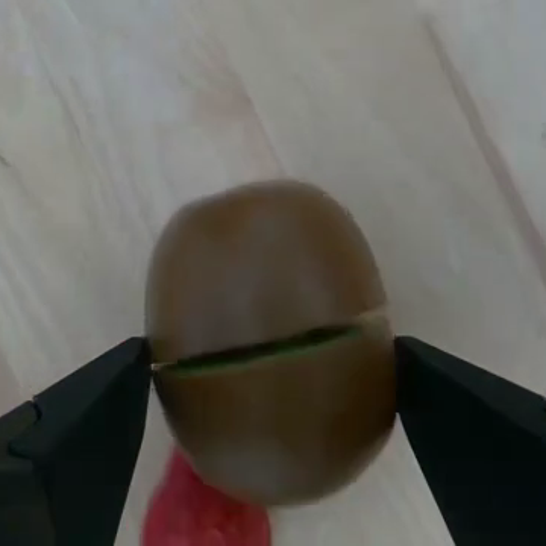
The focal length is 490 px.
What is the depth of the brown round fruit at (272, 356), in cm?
9.5
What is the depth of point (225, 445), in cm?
9.0
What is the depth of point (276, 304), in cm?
8.8
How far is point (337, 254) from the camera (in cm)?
9.4
